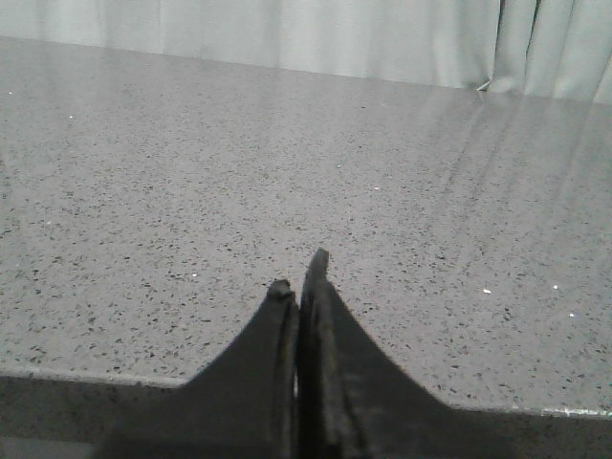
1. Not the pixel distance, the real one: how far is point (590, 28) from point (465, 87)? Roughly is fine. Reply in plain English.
roughly 20 centimetres
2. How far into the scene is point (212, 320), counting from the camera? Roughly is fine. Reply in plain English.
Somewhere near 22 centimetres.
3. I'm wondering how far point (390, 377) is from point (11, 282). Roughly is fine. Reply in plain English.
They're about 22 centimetres apart.
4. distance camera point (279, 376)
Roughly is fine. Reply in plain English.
Depth: 8 centimetres.
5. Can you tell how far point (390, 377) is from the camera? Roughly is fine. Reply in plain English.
Its depth is about 8 centimetres.
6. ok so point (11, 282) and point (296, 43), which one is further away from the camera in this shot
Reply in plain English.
Point (296, 43) lies farther out.
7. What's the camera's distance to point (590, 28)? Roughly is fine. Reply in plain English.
Roughly 73 centimetres.
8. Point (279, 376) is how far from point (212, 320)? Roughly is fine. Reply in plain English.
~15 centimetres
